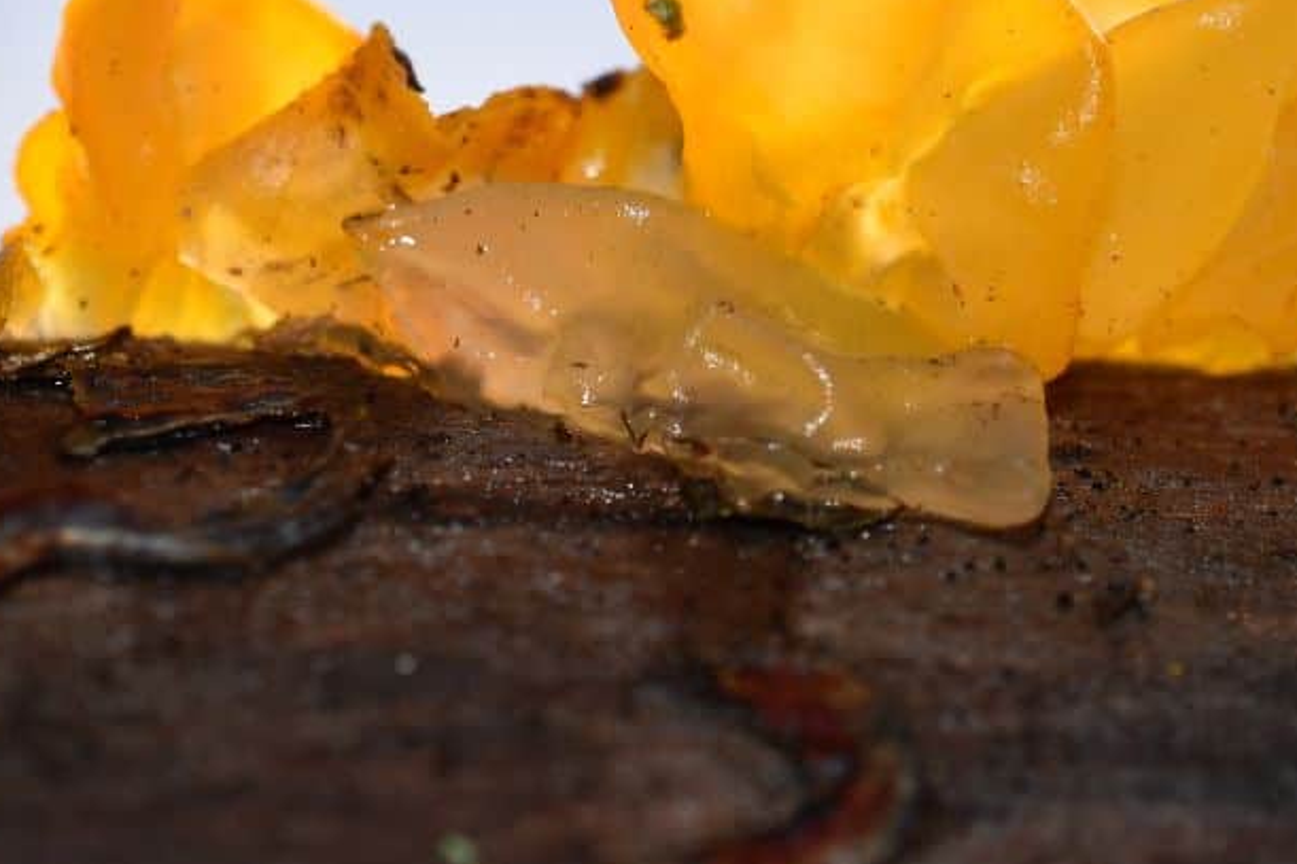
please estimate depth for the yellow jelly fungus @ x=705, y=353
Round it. 0.06 m.
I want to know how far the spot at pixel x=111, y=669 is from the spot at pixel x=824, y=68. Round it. 0.02 m.
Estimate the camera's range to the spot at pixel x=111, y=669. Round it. 0.05 m.
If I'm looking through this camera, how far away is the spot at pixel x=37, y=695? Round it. 0.05 m.
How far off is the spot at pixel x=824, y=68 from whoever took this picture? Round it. 0.07 m.
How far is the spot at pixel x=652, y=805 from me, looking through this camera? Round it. 0.05 m.
